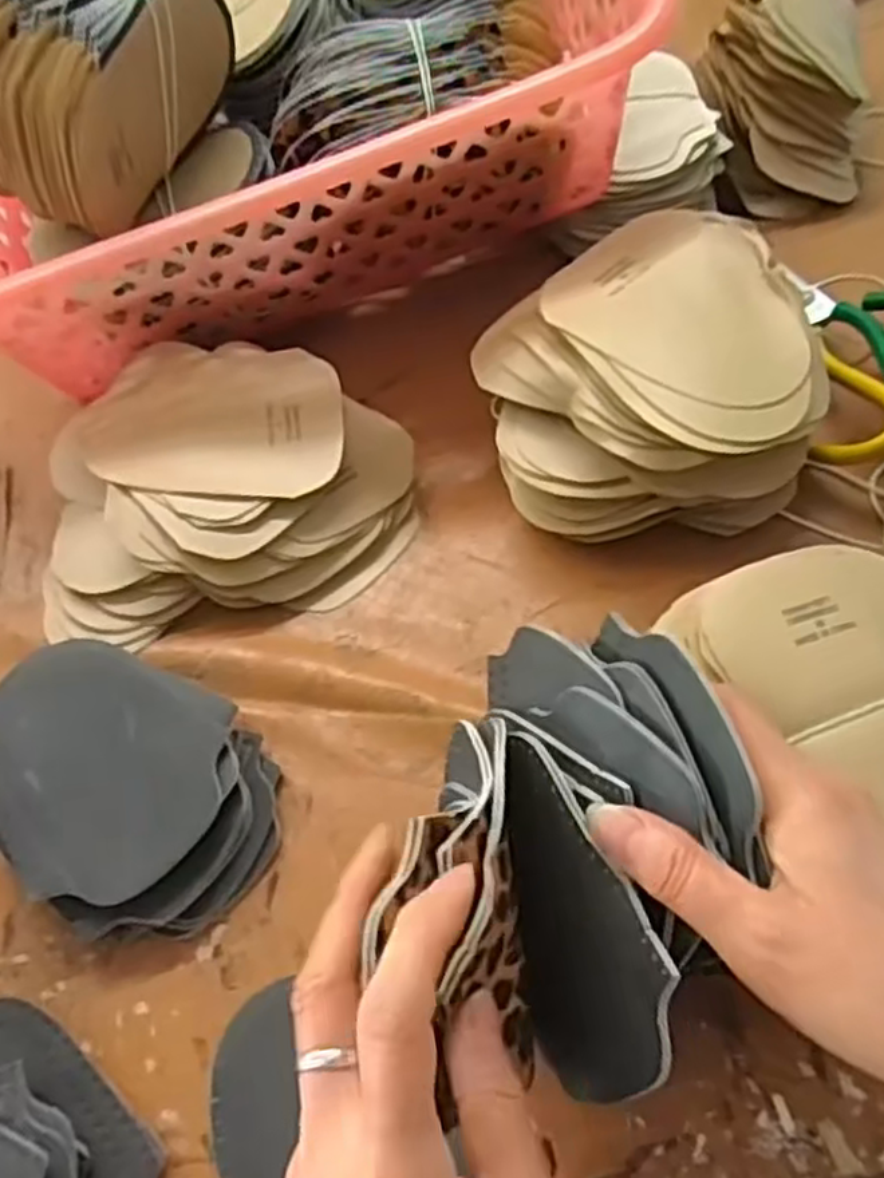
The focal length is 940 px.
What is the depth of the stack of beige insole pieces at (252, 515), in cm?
50.9
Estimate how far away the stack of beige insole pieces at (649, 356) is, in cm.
47.3
